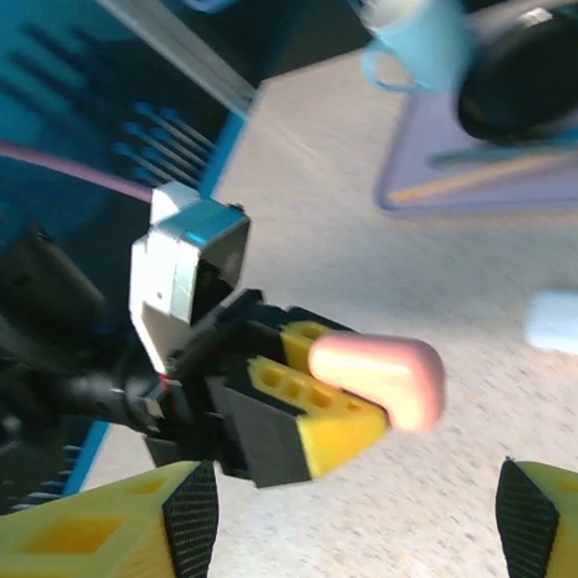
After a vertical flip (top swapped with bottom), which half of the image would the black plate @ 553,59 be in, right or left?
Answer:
right
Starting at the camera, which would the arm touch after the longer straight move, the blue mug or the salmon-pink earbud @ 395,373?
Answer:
the blue mug
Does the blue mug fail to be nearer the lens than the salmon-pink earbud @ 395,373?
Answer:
yes
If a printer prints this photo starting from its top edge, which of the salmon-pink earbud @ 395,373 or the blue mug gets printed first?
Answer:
the blue mug
